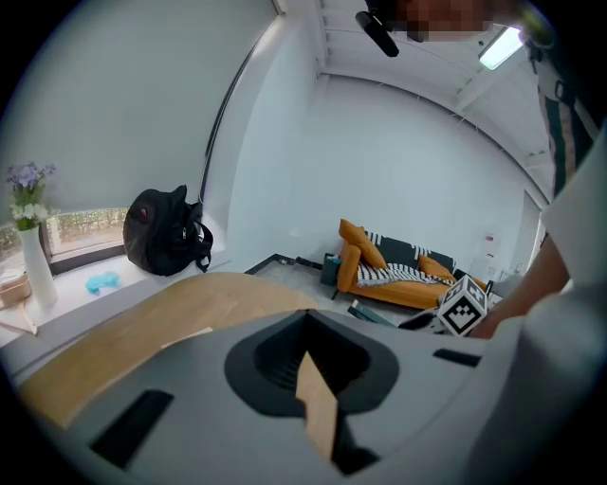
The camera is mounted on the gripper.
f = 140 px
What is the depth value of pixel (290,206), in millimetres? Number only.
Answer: 1735
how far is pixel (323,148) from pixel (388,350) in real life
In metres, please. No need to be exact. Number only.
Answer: 1.89
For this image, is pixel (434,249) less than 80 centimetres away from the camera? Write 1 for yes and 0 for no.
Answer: 0
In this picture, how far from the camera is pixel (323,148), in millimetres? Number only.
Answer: 1518
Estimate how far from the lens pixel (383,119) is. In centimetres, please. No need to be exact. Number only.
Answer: 130
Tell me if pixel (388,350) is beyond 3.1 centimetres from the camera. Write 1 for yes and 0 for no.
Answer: 1
